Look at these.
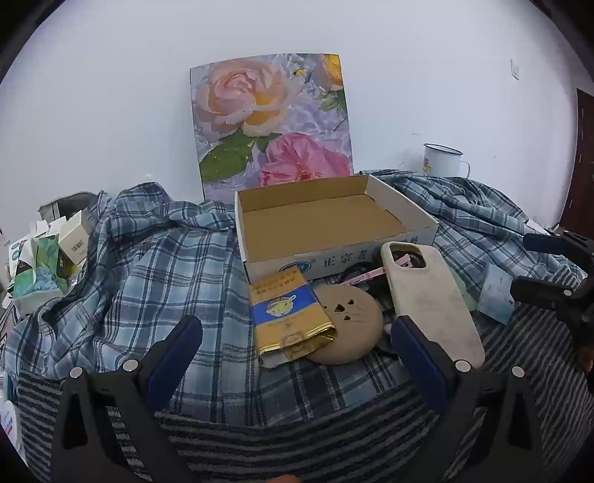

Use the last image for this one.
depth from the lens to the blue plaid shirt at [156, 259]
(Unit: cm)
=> about 24.7 centimetres
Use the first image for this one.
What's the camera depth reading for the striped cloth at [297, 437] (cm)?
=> about 10.3 centimetres
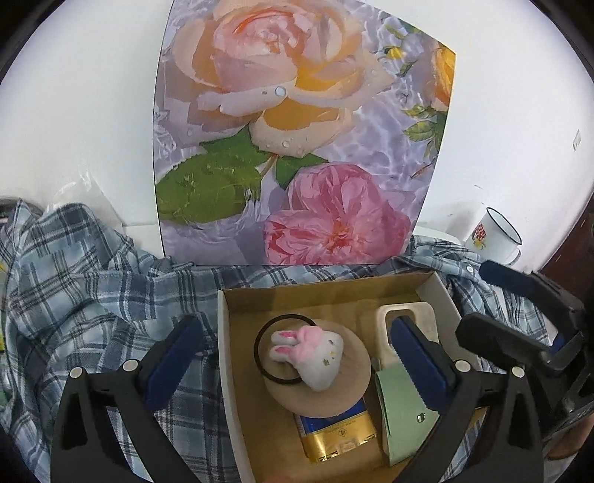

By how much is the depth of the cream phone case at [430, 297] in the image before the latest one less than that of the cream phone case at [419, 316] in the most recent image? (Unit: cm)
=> 2.5 centimetres
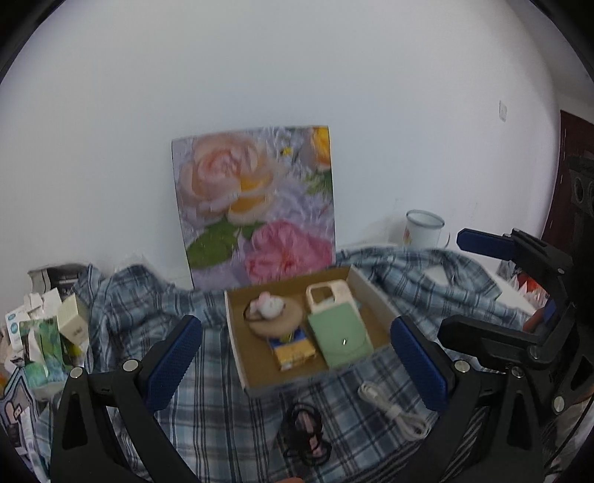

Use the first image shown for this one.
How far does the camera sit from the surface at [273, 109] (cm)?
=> about 36.2 centimetres
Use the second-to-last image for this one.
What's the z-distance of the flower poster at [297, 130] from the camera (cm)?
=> about 17.6 centimetres
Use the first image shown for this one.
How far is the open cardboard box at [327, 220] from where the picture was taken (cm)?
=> about 33.4 centimetres
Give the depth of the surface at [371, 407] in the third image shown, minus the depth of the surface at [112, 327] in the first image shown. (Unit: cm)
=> 4.3 centimetres
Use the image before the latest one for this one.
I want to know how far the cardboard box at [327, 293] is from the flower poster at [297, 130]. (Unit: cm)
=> about 14.8 centimetres
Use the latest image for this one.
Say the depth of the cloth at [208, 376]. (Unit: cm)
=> about 26.8 centimetres
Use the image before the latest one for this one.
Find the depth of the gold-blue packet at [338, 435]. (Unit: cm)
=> about 12.8 centimetres
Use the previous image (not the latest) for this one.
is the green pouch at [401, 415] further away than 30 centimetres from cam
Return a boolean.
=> false
